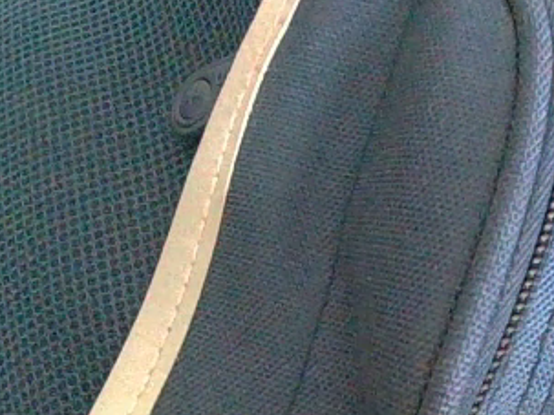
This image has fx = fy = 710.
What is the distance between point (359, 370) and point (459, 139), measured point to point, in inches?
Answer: 1.4
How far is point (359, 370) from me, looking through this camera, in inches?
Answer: 3.9
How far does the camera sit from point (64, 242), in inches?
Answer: 5.1
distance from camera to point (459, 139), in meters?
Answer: 0.096
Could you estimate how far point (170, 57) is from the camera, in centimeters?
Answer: 13.4
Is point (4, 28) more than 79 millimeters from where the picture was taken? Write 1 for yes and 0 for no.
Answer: 1
